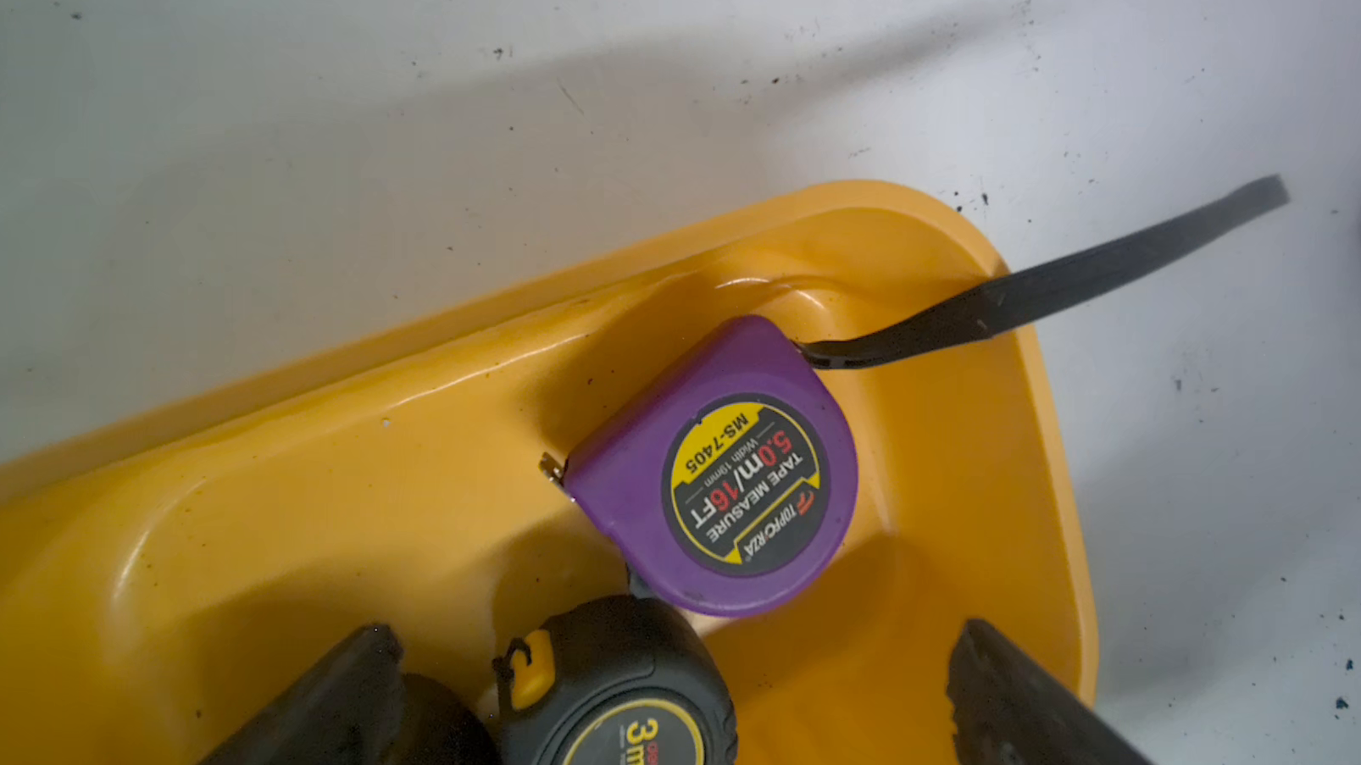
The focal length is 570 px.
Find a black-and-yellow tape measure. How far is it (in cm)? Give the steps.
Pixel: (614, 699)
Edges: (500, 726), (734, 712)
Size in the image = sqrt((734 - 500)^2 + (726 - 712)^2) = 234 px
Actual size: about 6.1 cm
Depth = focal length * actual size / size in the image = 570 * 6.1 / 234 = 14.9 cm
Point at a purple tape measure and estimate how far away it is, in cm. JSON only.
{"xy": [716, 476], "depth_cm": 15.0}
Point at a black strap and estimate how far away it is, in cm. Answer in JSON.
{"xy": [1016, 300], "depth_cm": 12.9}
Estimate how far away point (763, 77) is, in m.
0.183
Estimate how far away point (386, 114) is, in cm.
15.5
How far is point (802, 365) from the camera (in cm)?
15.4
